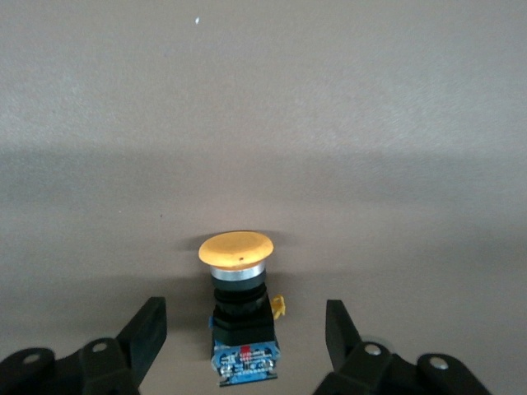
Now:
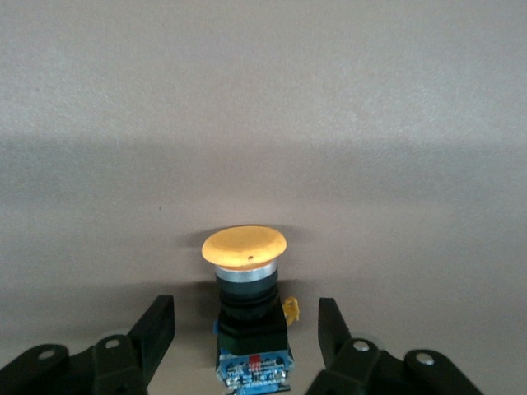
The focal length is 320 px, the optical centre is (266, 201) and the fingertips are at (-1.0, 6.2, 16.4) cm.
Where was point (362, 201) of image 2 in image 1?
[341, 209]
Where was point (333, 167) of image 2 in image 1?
[315, 179]
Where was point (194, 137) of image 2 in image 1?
[192, 152]
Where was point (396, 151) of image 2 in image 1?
[371, 165]
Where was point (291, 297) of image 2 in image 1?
[278, 295]
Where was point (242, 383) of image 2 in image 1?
[234, 371]
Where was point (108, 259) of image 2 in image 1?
[113, 262]
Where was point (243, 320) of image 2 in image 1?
[235, 315]
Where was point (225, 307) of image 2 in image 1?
[219, 303]
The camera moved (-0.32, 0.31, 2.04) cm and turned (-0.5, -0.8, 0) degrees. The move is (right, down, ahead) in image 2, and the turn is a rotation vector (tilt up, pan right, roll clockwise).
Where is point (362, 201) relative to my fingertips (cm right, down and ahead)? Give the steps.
Same point in image 1: (341, 209)
Lens distortion: small
With the camera's turn undone = (341, 209) rotated by (0.5, 0.8, 0) degrees = (346, 206)
Disparity in x = 346 - 362 = -16 px
Pixels from centre = 346 - 266 = 80 px
Depth = (focal length × move right - pixels from centre × move ahead) / disparity = (320 × (-0.32) - 80 × 2.04) / (-16) = (-102.4 - 163.2) / (-16) = -265.6 / (-16) = 16.6 cm
Right of the camera = (x - centre x) × depth / focal length = (362 - 266) × 16.6 / 320 = 5.0 cm
Down from the camera = (y - centre y) × depth / focal length = (201 - 201) × 16.6 / 320 = 0.0 cm
From the fingertips = (right, down, depth) - fingertips = (5.0, 0.0, 16.6) - (-1.0, 6.2, 16.4) = (6.0, -6.2, 0.2) cm
Would closing now pinch that exact spot? no
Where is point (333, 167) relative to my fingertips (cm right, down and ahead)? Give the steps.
Same point in image 1: (315, 179)
Lens distortion: small
With the camera's turn undone = (315, 179) rotated by (0.5, 0.8, 0) degrees = (320, 176)
Disparity in x = 320 - 333 = -13 px
Pixels from centre = 320 - 266 = 54 px
Depth = (focal length × move right - pixels from centre × move ahead) / disparity = (320 × (-0.32) - 54 × 2.04) / (-13) = (-102.4 - 110.16) / (-13) = -212.56 / (-13) = 16.4 cm
Right of the camera = (x - centre x) × depth / focal length = (333 - 266) × 16.4 / 320 = 3.4 cm
Down from the camera = (y - centre y) × depth / focal length = (167 - 201) × 16.4 / 320 = -1.7 cm
From the fingertips = (right, down, depth) - fingertips = (3.4, -1.7, 16.4) - (-1.0, 6.2, 16.4) = (4.4, -7.9, 0.0) cm
Would closing now pinch that exact spot? no
